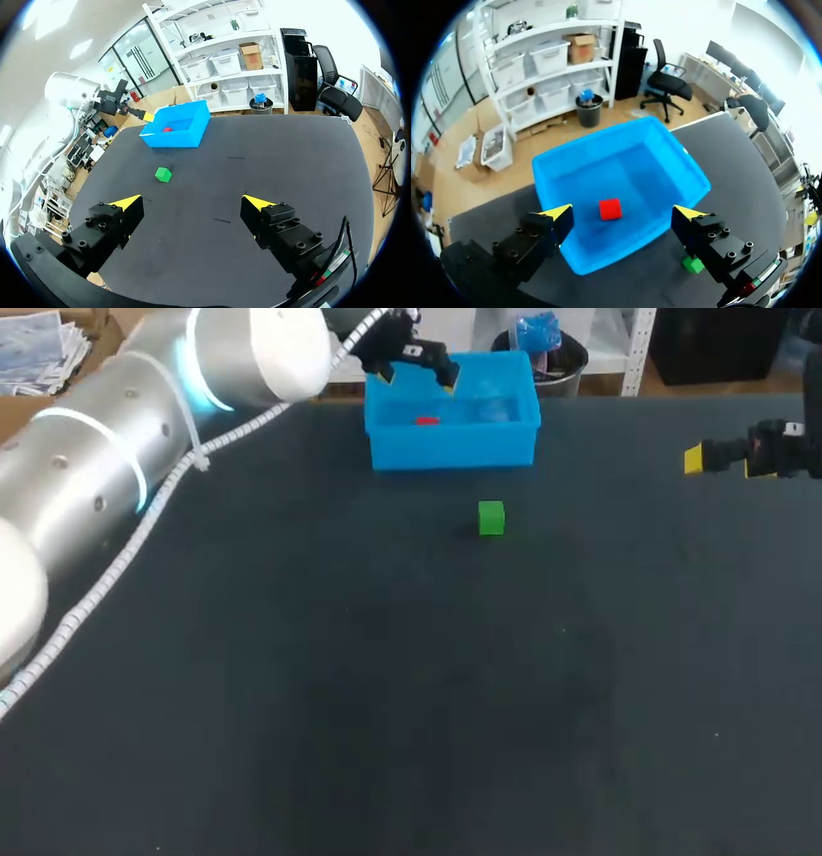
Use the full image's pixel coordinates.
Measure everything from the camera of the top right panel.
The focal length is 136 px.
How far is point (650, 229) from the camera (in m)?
0.189
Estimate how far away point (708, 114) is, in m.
1.700
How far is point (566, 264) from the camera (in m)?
0.150
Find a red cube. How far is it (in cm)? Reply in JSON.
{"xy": [611, 208], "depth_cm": 18.5}
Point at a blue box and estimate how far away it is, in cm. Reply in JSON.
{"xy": [566, 157], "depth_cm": 19.8}
